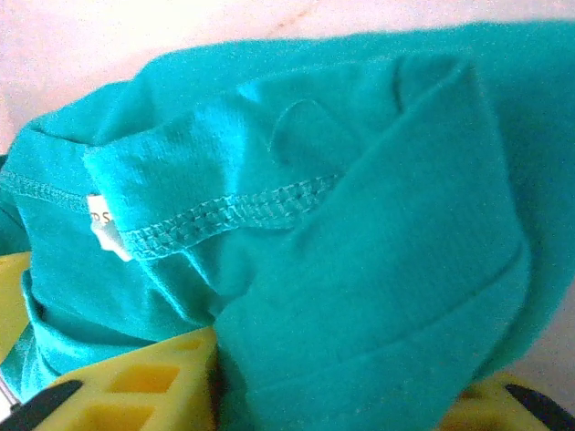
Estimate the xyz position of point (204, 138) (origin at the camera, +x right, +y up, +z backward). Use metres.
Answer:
(-0.017, 0.016, -0.074)

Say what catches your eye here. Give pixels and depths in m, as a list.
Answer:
- t-shirt (362, 271): 0.055 m

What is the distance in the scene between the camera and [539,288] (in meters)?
0.063

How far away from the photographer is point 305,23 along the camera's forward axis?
0.267ft

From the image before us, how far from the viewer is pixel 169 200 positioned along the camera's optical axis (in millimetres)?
77

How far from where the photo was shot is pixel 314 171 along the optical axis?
66mm

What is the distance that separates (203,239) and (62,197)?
6.9 cm

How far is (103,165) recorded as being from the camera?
0.077 meters

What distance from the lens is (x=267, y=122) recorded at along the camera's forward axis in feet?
0.230

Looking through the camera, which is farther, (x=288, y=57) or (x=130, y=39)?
(x=130, y=39)

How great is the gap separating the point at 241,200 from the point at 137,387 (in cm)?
4.3

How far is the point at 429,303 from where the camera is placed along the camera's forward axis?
5.3 cm

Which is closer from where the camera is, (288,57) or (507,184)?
(507,184)

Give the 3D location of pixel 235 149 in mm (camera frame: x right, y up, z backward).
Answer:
(-11, 13, -73)

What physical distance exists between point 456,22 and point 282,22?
40mm

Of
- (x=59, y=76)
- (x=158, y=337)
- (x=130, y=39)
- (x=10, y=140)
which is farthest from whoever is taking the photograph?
(x=10, y=140)

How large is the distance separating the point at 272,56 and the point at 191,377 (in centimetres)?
7.0

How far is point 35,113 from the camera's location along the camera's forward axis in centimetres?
18.9
